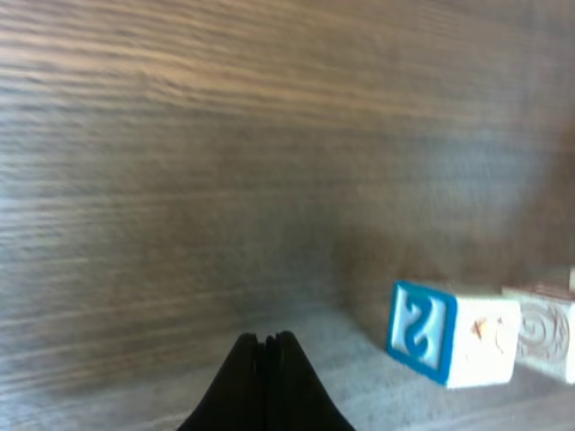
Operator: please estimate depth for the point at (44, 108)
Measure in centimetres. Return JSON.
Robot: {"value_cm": 9.7}
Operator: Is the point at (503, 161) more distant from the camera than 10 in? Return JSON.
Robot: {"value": false}
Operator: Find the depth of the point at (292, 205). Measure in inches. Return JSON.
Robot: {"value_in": 5.1}
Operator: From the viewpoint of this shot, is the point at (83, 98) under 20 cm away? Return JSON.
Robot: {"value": true}
